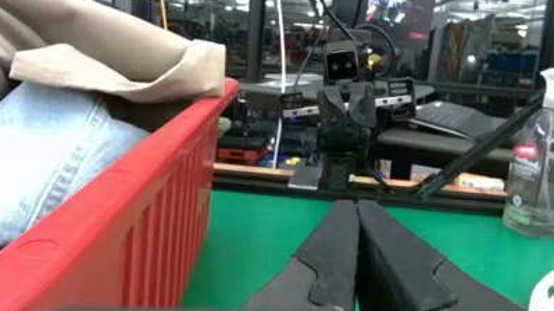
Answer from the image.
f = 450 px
Camera distance of point column 211, row 275 (meters)? Round it.
=> 0.50 m
From where this photo was taken, how far away is point column 265, row 208 (meters)? Round it.
=> 0.70 m
Estimate how far from the lens point column 45, row 300 is. [meters] Round it.
=> 0.12 m
Looking at this photo, would you say point column 50, row 232 is nearer to the camera than point column 54, row 189?
=> Yes
